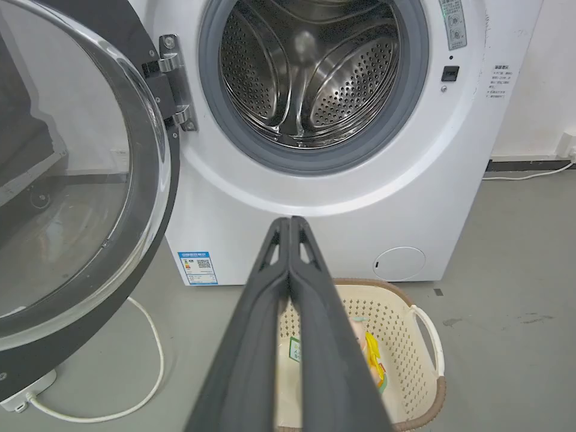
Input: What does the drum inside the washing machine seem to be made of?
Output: The drum seems to be made of shiny metal.
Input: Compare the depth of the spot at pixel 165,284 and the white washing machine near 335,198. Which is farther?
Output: the spot at pixel 165,284
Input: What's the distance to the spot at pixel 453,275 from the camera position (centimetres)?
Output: 72.3 centimetres
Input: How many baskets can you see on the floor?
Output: One basket
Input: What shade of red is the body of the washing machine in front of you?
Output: White
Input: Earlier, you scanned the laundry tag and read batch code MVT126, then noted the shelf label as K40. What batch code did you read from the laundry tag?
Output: Batch code MVT126
